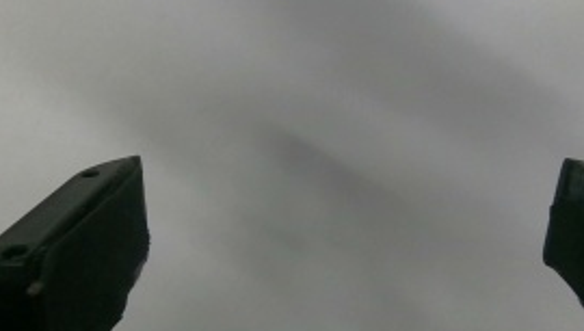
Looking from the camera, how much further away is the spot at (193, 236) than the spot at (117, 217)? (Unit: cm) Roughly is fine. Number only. 9
